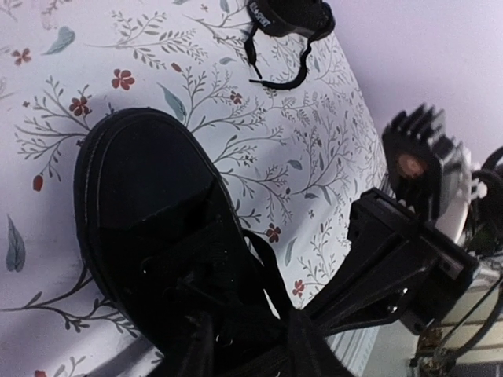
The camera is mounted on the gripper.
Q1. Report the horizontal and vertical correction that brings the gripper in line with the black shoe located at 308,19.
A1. Right by 0.078 m; up by 0.155 m.

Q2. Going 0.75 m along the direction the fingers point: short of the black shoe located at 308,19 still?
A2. No.

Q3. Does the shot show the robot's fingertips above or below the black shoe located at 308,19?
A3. Below.

